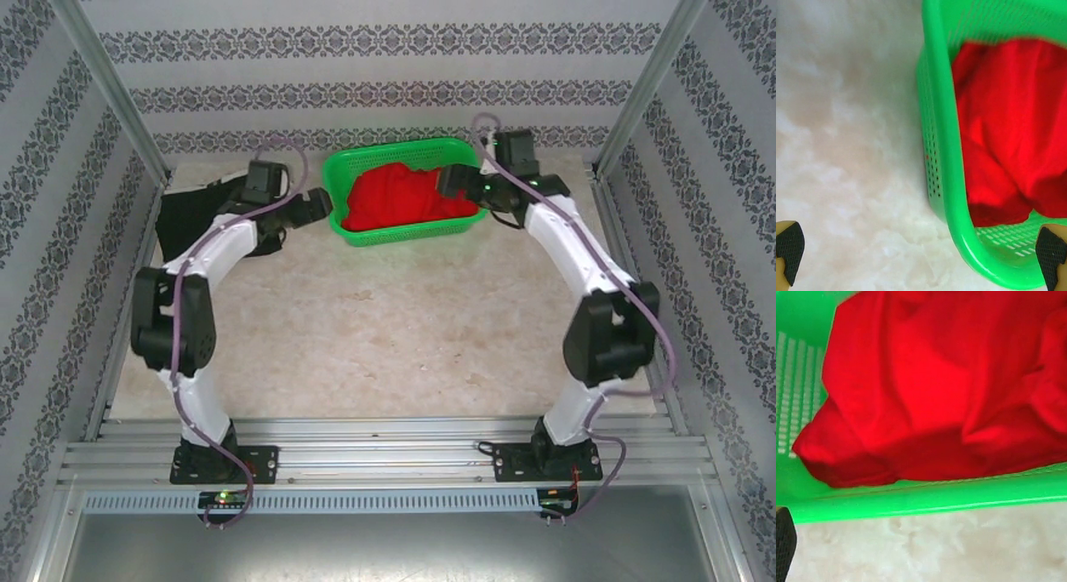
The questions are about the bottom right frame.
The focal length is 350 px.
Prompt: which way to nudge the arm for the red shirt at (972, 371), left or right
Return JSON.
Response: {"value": "right"}

